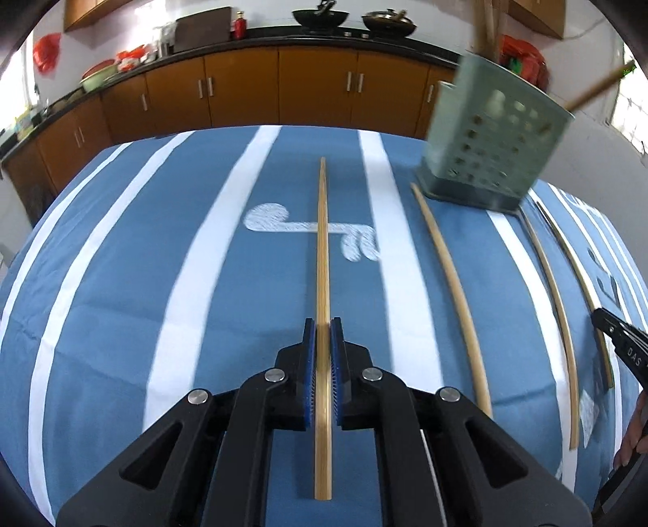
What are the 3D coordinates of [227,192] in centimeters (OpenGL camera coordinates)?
(-8.5, 6.3, -20.6)

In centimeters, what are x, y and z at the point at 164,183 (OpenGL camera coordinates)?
(-16.6, 8.3, -21.4)

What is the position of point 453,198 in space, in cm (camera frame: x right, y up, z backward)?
(12.9, 6.4, -21.9)

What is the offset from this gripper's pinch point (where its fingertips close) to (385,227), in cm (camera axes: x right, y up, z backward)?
(4.9, 6.2, -5.9)

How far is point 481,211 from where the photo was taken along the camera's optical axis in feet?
0.726

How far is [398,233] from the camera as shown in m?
0.186

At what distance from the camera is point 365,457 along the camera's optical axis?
0.299 feet

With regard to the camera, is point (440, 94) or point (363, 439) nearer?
point (363, 439)

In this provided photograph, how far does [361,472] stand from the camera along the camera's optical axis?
8.6cm

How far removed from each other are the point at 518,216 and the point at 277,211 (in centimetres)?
27.0

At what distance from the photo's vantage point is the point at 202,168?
0.757 feet

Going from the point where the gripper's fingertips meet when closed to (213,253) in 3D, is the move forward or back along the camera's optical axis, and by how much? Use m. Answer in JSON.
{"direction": "forward", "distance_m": 0.031}

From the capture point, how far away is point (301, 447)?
0.093m

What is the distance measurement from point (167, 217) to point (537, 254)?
14.07 inches

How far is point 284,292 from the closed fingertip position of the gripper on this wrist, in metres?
0.033

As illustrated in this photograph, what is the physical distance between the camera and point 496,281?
0.163 m

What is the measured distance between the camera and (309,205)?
198 millimetres

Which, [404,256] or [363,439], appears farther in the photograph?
[404,256]

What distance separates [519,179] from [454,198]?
82mm

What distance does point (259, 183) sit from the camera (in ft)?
0.707

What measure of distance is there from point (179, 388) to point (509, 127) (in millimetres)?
302

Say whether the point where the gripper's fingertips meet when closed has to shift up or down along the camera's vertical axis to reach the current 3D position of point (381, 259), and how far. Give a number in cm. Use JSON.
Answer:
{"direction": "up", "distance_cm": 3.7}

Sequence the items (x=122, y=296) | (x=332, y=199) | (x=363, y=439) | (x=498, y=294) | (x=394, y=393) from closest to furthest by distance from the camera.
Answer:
(x=394, y=393) → (x=363, y=439) → (x=122, y=296) → (x=498, y=294) → (x=332, y=199)

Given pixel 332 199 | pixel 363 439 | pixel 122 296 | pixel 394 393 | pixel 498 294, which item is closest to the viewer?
pixel 394 393

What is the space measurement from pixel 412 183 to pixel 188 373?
0.794 feet

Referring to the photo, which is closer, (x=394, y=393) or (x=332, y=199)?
(x=394, y=393)

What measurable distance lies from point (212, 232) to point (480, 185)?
0.246 meters
